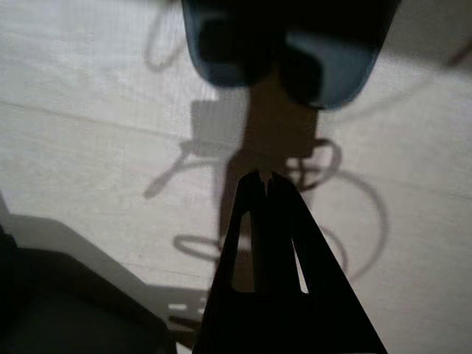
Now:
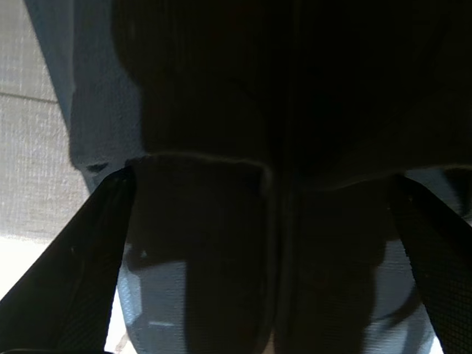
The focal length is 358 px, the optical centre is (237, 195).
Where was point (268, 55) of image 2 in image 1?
out of view
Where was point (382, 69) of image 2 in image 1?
out of view
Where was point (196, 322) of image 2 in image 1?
[240, 49]
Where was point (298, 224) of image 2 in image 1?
out of view
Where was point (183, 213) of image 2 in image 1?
out of view
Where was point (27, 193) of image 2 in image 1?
out of view
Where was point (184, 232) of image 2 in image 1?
out of view
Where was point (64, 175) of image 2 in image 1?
out of view
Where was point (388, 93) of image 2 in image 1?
out of view
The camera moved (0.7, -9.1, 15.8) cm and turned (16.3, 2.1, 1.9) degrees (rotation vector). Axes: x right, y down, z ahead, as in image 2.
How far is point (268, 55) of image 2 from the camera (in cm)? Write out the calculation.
Same point in image 1: out of view, so can't triangulate
Estimated depth: about 11.9 cm
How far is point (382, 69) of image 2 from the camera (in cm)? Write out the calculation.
Same point in image 1: out of view, so can't triangulate
Estimated depth: about 11.6 cm
